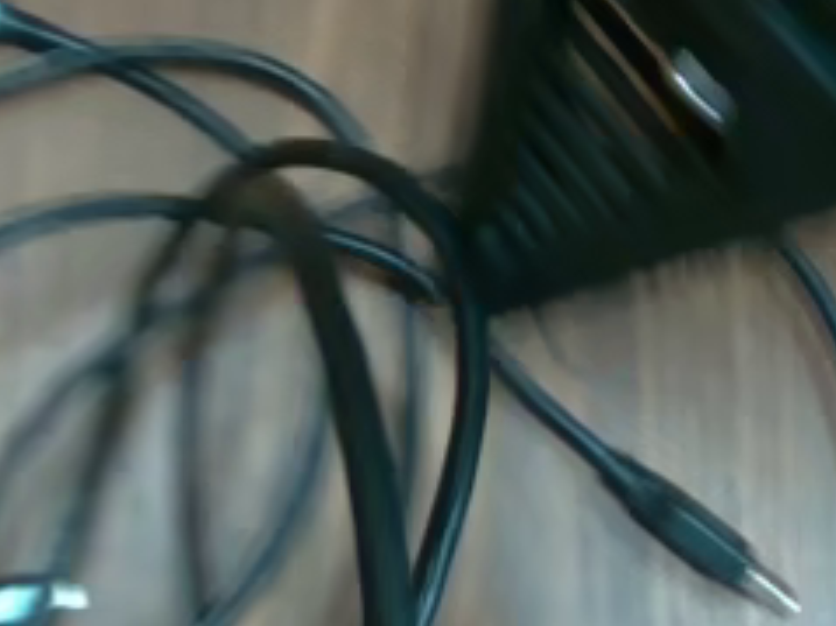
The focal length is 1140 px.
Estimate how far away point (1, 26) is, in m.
0.25
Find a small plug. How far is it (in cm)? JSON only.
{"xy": [666, 512], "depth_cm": 24.6}
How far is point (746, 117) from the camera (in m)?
0.13
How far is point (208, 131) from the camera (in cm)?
25.1
